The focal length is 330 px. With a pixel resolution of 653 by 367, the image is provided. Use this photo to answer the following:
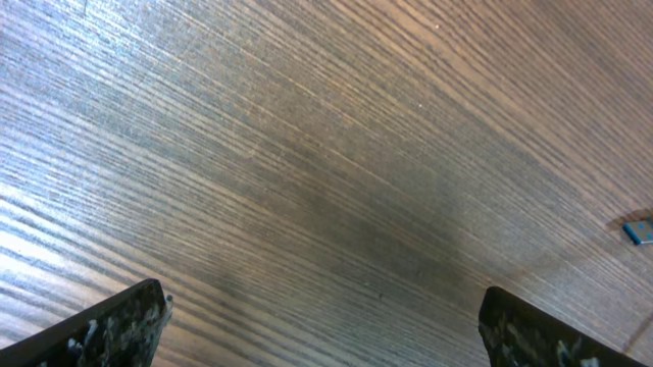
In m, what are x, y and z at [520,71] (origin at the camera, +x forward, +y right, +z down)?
(0.145, 0.086, -0.050)

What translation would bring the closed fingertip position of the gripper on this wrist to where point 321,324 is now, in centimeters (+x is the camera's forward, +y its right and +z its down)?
(5.5, -0.1, 3.0)

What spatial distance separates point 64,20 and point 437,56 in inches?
5.34

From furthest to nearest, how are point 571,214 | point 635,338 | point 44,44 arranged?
1. point 635,338
2. point 571,214
3. point 44,44

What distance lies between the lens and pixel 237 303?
0.460ft

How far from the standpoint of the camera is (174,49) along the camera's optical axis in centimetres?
11.7

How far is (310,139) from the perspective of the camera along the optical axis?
0.435 ft

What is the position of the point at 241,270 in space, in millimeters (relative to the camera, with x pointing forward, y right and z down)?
(138, -36, 36)

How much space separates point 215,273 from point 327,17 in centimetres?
11.0

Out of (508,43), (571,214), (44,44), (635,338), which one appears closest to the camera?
(44,44)

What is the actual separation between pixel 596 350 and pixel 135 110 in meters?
0.14

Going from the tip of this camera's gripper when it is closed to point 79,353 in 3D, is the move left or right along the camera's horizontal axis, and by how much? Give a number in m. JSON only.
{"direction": "left", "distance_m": 0.047}

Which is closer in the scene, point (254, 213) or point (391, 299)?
point (254, 213)

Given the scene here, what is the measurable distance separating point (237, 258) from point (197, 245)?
0.055 ft

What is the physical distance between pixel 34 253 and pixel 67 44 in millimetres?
76

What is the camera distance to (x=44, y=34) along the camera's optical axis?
109 millimetres

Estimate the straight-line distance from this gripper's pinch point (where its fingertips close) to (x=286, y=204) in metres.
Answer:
0.05

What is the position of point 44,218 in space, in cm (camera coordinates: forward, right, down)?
(11.9, -10.3, 1.2)

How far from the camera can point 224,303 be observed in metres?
0.14

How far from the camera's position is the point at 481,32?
13.8 cm

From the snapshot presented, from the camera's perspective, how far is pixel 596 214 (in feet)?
0.56

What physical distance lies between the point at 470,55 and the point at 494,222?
0.255 feet

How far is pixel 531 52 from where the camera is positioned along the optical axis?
0.473 ft

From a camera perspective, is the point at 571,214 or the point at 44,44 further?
the point at 571,214

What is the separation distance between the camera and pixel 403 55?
133 millimetres

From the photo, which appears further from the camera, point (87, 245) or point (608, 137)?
point (608, 137)

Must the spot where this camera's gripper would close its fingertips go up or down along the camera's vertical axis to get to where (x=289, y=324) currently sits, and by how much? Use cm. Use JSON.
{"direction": "down", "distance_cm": 2.9}
